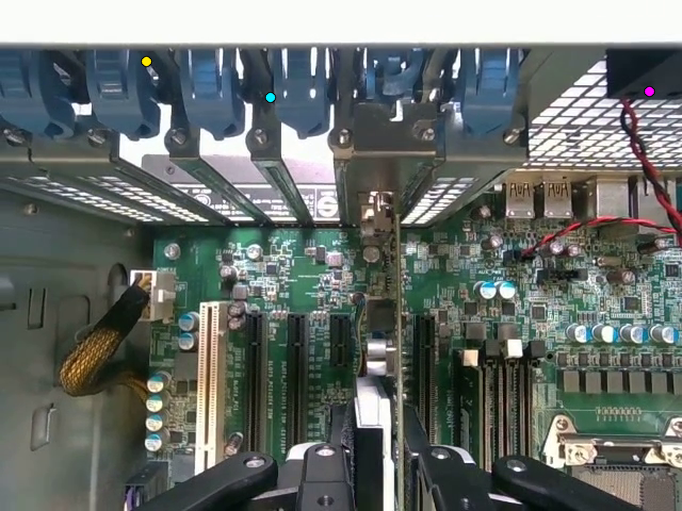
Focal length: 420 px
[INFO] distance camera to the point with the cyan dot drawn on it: 4.0 in
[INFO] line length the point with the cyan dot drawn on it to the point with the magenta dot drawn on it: 3.2 in
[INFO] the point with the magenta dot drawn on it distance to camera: 3.2 in
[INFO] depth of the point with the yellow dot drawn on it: 3.7 in
